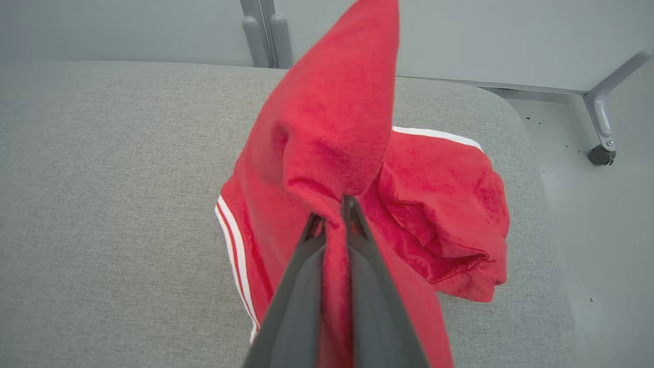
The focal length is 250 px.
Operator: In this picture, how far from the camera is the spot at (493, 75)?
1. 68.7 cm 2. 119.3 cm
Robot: 1.
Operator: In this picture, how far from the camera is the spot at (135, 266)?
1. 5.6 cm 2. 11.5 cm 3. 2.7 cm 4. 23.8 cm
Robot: 4.
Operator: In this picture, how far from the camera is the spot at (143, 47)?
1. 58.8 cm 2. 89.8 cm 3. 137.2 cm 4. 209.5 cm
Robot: 1.
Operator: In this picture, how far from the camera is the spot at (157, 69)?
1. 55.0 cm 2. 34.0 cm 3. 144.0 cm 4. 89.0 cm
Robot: 2.
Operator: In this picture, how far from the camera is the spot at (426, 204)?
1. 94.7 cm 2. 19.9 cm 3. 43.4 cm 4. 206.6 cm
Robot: 2.
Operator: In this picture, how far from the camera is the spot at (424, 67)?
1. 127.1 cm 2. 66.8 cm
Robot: 2.
